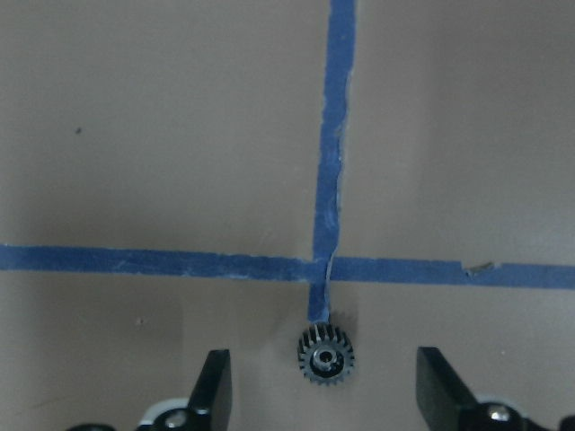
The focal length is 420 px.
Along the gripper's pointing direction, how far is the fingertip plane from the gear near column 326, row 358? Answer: Roughly 0.6 cm ahead of the tips.
